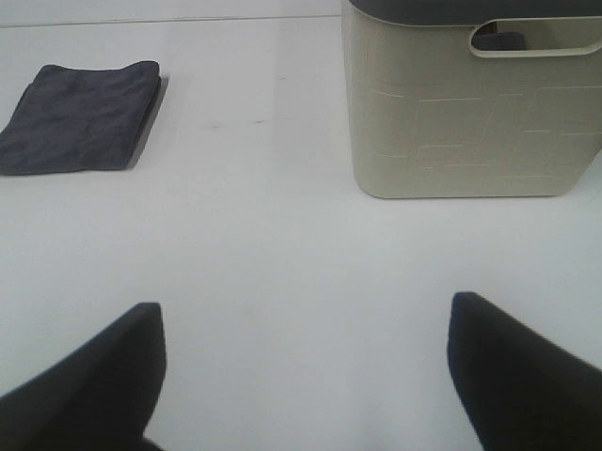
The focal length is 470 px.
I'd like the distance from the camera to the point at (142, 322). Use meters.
approx. 0.104 meters
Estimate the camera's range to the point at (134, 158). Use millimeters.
approx. 528 millimeters
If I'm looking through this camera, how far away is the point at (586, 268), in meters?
approx. 0.414 meters
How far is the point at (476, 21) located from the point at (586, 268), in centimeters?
approx. 24.4 centimeters
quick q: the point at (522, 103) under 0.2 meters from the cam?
nope
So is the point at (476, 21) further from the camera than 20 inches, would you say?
nope
